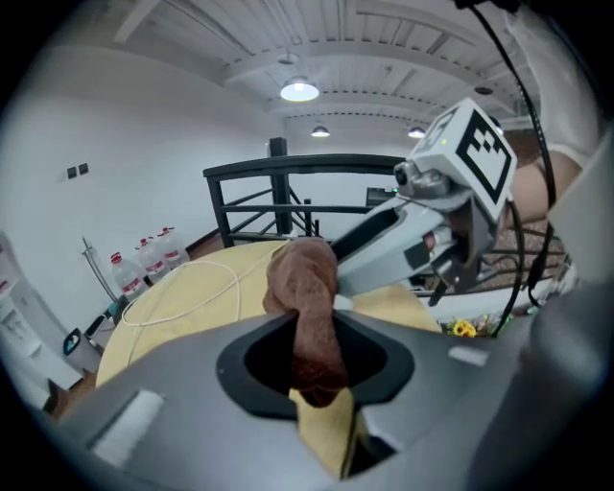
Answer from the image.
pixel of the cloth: <307, 288>
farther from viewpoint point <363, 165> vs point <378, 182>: point <378, 182>
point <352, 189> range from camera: 497 centimetres
